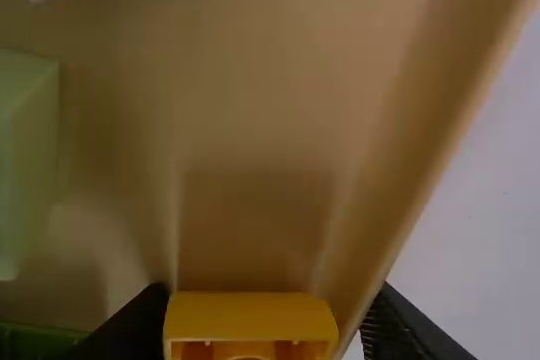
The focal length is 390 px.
Q1. Estimate the left/right move needed to align the gripper with the pale green block at (6, 156).
A1. 3.2 centimeters to the left.

Q2. Estimate the left/right move needed to align the gripper with the orange-yellow block at (250, 316).
A2. 0.3 centimeters to the left.

Q3. From where this photo was taken, how far away is the pale green block at (6, 156)?
A3. 4.8 centimeters.

